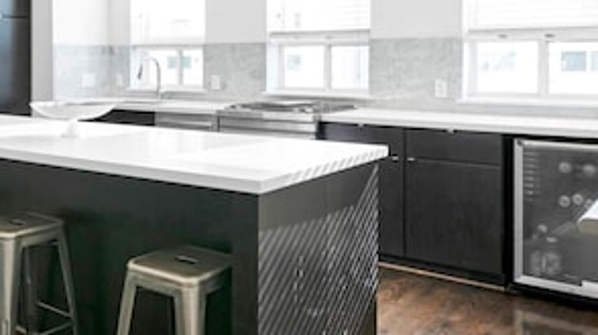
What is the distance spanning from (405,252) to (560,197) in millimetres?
963

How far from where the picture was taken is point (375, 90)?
5.18 meters

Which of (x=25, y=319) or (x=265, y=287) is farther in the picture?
(x=25, y=319)

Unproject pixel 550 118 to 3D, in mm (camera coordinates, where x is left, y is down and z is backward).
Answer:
(-1458, -292, -4414)

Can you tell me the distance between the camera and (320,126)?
4.76 m

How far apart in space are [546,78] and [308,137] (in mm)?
1499

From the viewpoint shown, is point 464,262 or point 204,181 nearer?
point 204,181

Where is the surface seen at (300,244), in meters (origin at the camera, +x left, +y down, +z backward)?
(0.00, 0.25, -2.42)

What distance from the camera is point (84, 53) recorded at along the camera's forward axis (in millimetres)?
6472

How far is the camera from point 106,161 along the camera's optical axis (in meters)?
2.47

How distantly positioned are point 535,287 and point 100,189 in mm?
2430

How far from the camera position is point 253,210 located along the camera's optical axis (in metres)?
2.18

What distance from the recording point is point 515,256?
4.12 m

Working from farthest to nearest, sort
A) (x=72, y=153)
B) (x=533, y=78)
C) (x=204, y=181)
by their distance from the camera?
(x=533, y=78) > (x=72, y=153) > (x=204, y=181)

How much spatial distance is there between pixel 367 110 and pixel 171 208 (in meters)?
2.59

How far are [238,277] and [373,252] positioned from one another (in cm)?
86

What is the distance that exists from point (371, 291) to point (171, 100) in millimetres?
3898

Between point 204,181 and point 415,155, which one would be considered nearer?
point 204,181

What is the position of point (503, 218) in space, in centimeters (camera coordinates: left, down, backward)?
(-111, 27, -413)

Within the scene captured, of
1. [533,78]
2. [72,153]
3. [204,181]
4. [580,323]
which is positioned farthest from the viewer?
[533,78]

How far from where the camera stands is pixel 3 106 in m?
6.10

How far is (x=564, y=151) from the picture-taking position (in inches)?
155

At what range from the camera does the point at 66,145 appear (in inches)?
112
